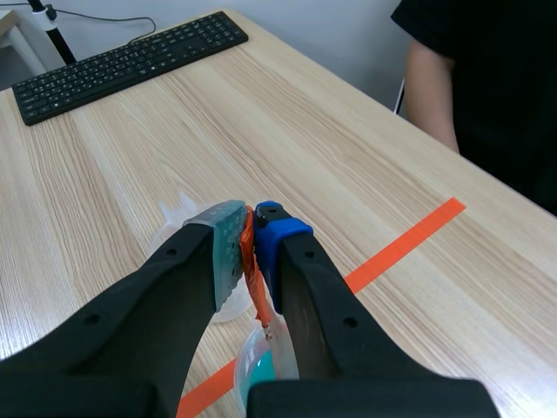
[request] What depth does the camera see the black keyboard at (130,59) at? (Unit: cm)
[reply] 62.9 centimetres
[request] Who is nearer to the camera, the spot at pixel (458,273) or the spot at pixel (537,100)?
[reply] the spot at pixel (458,273)
[request] Which is closer to where the photo was taken from, the spot at pixel (137,261) or the spot at pixel (102,92)?
[reply] the spot at pixel (137,261)
[request] What's the depth of the spot at pixel (466,280) in this frame? (Unit: cm)
[reply] 35.0 centimetres
